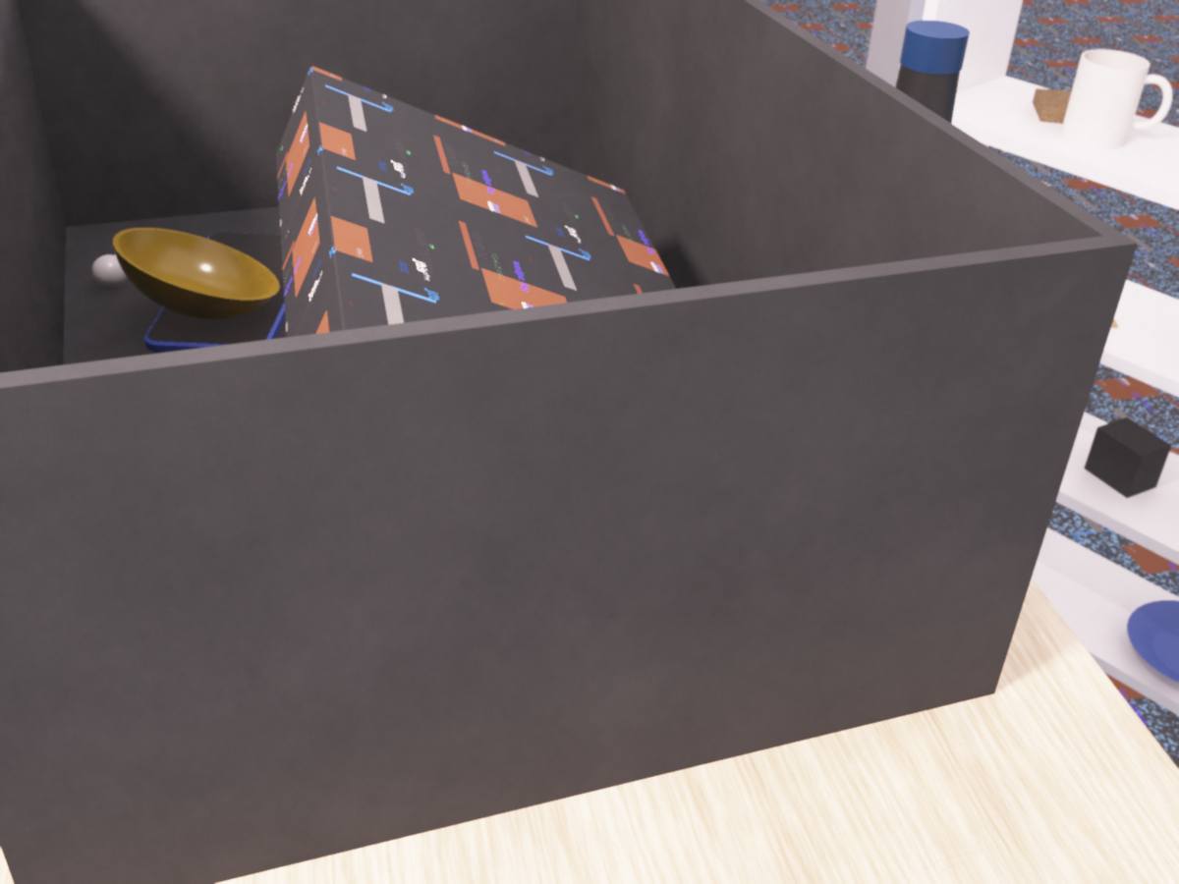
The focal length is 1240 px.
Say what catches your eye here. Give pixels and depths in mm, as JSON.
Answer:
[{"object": "bulb", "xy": [108, 272], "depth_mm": 808}]

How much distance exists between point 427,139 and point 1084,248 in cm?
34.8

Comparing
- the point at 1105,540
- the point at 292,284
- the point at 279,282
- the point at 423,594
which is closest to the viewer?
the point at 423,594

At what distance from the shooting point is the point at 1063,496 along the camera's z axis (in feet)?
5.50

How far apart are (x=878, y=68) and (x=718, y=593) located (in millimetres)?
2674

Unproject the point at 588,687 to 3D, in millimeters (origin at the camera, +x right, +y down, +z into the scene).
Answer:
(-1, 92, 463)

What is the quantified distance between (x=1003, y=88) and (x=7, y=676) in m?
1.61

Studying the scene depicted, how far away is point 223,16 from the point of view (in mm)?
853

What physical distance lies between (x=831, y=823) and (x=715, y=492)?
15.6cm

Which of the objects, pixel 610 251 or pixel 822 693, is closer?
pixel 822 693

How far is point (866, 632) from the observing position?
1.636 feet

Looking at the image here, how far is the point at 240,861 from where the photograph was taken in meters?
0.46

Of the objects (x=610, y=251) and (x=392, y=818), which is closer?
(x=392, y=818)

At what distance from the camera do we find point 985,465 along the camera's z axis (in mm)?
466

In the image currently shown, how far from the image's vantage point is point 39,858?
1.385ft

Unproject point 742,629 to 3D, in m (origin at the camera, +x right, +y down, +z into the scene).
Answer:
(0.058, 0.071, 0.473)

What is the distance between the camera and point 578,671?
0.46 m

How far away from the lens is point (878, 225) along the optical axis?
22.46 inches
